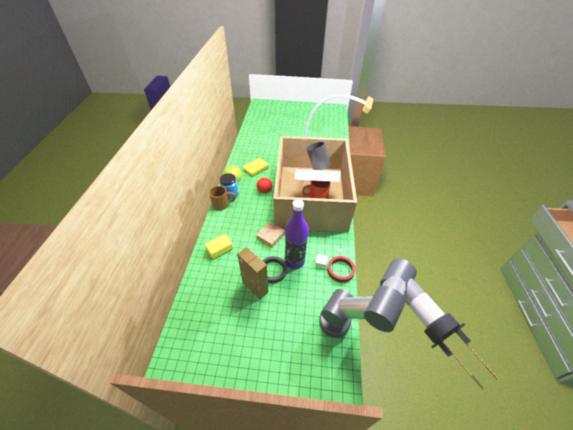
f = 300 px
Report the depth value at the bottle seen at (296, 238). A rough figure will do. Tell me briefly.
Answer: Estimated at 38 inches.
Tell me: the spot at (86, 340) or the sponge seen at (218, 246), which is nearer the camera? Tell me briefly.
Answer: Should be the spot at (86, 340).
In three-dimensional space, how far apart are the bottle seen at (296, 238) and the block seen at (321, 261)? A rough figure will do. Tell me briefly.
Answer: approx 7 inches
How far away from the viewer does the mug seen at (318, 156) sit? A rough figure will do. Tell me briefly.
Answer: It's 48 inches away.
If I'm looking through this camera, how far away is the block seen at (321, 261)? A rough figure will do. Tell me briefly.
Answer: It's about 42 inches away.
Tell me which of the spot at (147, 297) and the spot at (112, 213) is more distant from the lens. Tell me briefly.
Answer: The spot at (147, 297) is farther.
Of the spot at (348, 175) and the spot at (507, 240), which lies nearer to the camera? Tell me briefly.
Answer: Looks like the spot at (348, 175).
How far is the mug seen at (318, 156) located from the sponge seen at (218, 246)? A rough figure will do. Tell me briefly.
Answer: ~21 inches
